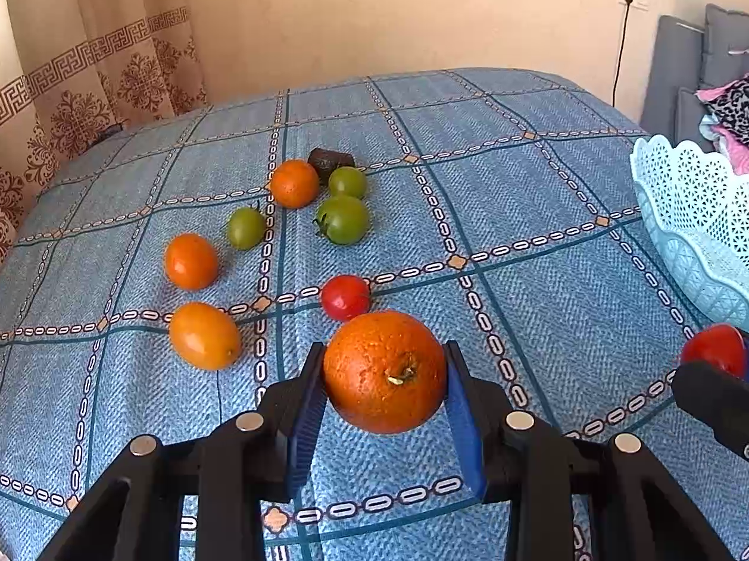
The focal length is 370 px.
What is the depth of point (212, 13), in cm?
84.3
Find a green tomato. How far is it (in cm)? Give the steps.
Location: (340, 218)
Edges: (323, 201), (363, 235)
Size in the image = sqrt((363 - 323)^2 + (235 - 201)^2) = 52 px
Physical size: about 3.4 cm
Distance = focal length * physical size / size in the image = 370 * 3.4 / 52 = 24.2 cm
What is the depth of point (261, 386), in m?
0.175
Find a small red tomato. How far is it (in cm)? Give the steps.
Location: (346, 298)
Edges: (320, 298), (370, 298)
Size in the image = 370 - 320 = 50 px
Physical size: about 2.7 cm
Distance = focal length * physical size / size in the image = 370 * 2.7 / 50 = 20.0 cm
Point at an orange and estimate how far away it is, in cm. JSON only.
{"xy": [383, 366], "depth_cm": 9.5}
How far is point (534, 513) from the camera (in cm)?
5.0
